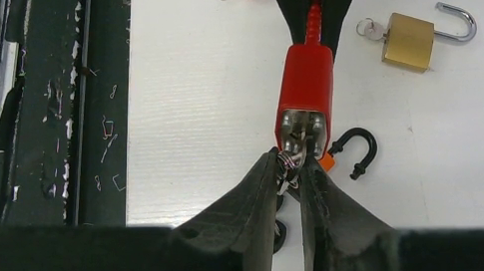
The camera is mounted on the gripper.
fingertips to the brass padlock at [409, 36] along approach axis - 19.4 cm
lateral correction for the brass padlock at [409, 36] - right
